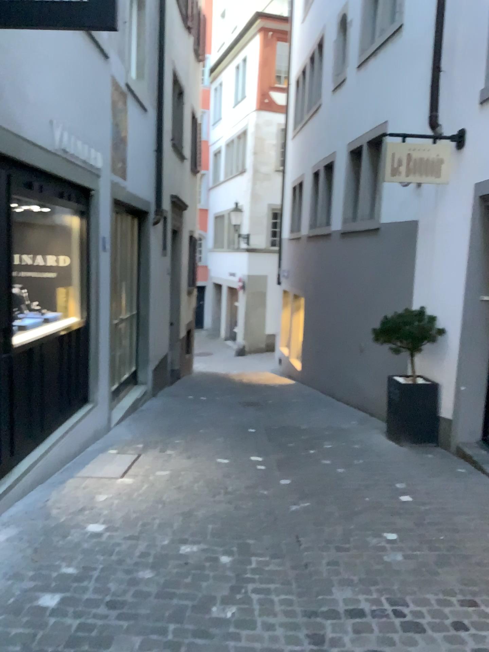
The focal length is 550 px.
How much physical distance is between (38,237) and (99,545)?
7.26ft

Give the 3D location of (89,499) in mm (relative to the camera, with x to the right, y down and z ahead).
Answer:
(-1052, 1230, 3725)

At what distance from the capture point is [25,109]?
3.57m

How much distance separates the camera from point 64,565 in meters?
2.77

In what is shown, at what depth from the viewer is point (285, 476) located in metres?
4.58

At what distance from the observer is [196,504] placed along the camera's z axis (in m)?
3.80

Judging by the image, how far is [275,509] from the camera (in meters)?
3.80

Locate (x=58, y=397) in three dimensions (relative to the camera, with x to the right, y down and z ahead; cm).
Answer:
(-156, 66, 461)

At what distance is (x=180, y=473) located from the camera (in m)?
4.47

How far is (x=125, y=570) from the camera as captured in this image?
9.05ft

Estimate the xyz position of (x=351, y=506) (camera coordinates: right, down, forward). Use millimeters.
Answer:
(765, 1332, 3871)

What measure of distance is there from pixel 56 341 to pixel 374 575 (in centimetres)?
296

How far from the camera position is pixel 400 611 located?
251cm

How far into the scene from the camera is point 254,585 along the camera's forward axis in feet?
8.89

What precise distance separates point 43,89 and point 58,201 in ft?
2.94

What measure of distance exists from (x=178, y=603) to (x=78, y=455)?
258cm
